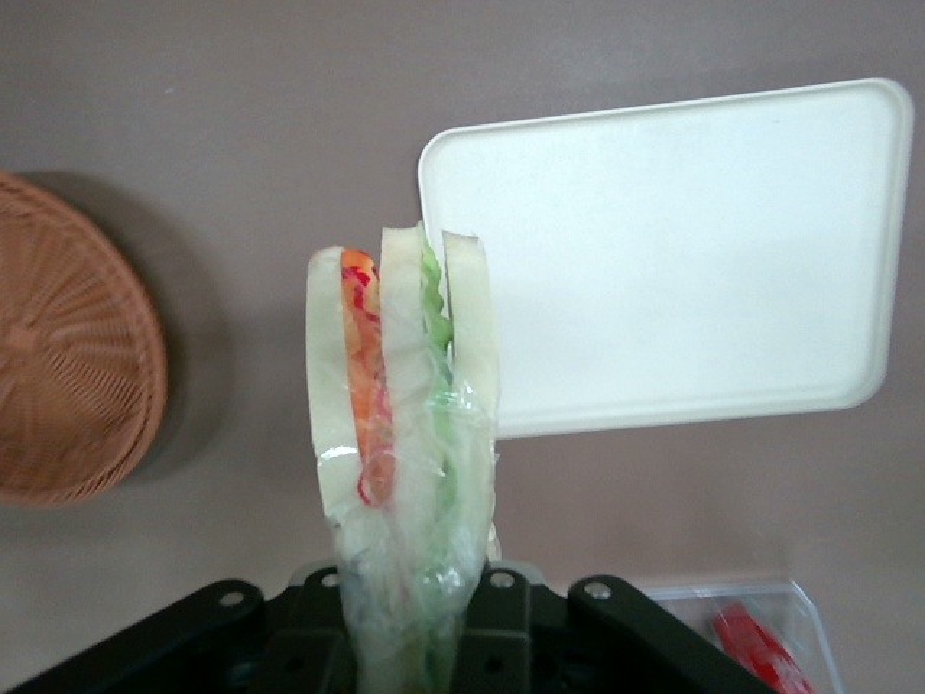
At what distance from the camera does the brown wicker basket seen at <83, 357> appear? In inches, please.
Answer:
20
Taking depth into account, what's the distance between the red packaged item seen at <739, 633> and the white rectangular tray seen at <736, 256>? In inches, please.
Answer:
14
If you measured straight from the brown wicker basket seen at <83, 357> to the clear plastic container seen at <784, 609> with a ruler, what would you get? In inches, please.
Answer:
28
